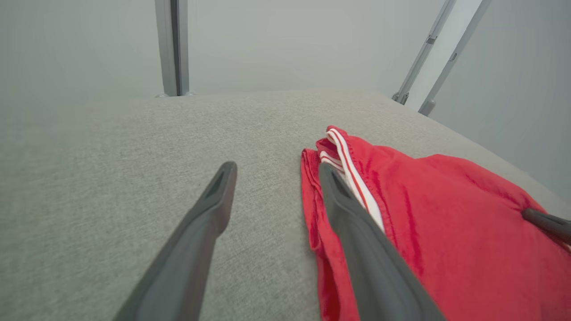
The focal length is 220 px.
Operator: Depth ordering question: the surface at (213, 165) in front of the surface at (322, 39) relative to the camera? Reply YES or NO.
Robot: YES
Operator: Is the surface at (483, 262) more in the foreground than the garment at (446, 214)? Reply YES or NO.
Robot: YES
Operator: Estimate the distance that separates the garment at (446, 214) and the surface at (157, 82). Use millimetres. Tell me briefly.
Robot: About 619 mm, straight-line.
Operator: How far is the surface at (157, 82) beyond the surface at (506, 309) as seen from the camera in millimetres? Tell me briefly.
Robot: About 411 mm.
